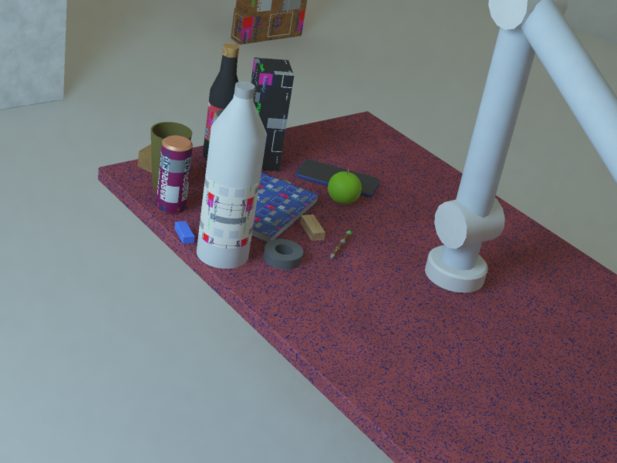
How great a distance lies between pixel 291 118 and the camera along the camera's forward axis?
3779mm

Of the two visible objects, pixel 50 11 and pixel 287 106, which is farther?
pixel 50 11

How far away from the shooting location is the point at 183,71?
3.98 meters

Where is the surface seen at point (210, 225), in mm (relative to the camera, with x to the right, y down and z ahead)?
(-159, -9, 1686)

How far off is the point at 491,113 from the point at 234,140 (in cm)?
40.2

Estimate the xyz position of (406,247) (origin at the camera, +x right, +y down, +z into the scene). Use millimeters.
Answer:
(175, 28, 1867)

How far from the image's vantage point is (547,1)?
1.51 m

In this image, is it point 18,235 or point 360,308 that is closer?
point 360,308

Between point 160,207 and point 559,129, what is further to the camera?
point 559,129

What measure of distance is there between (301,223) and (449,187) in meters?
0.37

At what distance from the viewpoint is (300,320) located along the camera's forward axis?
1.63 metres

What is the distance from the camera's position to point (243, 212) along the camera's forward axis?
167.1 centimetres

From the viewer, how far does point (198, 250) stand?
1732mm

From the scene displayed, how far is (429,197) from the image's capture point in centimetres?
203.7

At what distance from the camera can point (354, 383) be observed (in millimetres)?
1522

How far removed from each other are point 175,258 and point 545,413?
1560 mm

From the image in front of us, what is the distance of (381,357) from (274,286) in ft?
0.74
